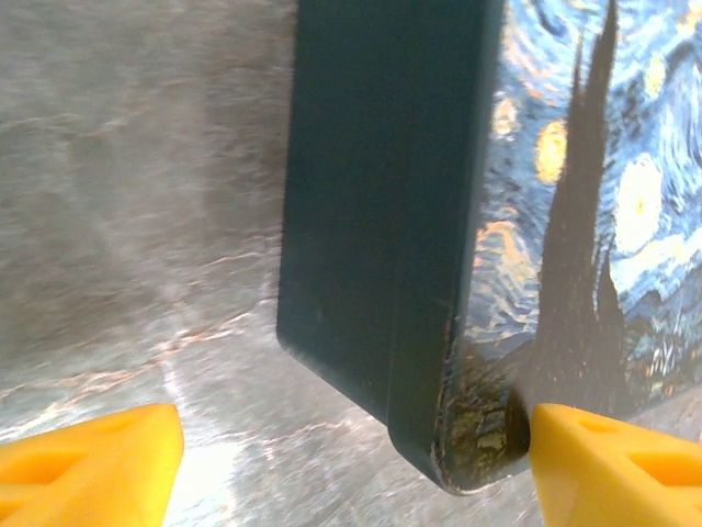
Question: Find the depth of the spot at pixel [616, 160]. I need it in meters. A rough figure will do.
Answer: ~0.09 meters

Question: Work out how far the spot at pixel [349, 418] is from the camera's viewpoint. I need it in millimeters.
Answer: ~162 millimeters

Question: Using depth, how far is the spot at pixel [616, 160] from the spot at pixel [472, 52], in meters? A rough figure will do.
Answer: ~0.05 meters

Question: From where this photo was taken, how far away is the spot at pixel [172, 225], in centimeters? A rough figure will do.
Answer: ~12 centimeters

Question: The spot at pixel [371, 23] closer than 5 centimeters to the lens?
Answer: No

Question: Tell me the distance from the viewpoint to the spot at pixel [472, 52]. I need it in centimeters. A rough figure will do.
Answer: ~7 centimeters

